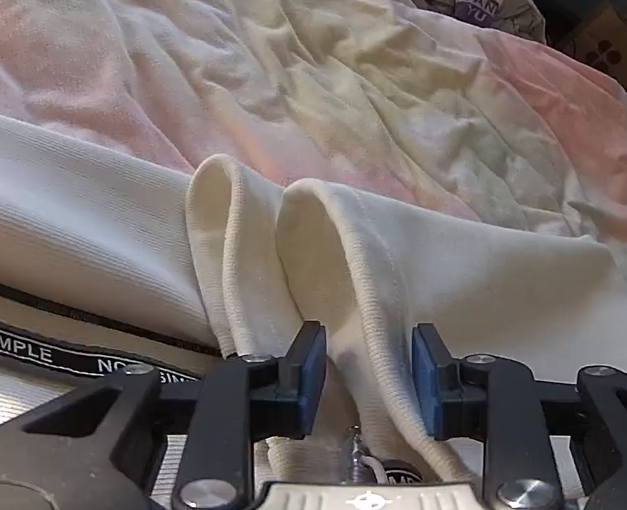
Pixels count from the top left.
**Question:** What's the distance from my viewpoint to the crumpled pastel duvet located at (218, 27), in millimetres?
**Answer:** 342 millimetres

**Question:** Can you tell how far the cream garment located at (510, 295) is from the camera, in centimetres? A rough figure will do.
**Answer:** 25 centimetres

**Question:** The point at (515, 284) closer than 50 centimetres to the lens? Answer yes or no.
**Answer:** yes

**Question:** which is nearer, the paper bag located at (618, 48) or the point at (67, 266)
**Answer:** the point at (67, 266)

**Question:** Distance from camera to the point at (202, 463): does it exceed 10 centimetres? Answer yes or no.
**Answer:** no

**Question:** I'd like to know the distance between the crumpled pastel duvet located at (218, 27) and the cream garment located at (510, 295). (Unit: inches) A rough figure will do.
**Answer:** 10 inches

